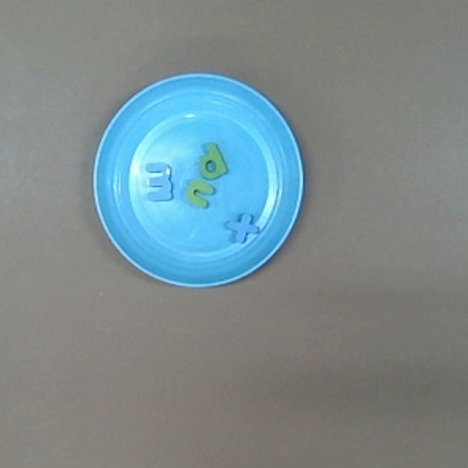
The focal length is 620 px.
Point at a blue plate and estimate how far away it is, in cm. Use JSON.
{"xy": [200, 172], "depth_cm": 60.0}
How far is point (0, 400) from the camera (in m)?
0.656
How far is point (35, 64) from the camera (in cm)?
59.3
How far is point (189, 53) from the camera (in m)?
0.586
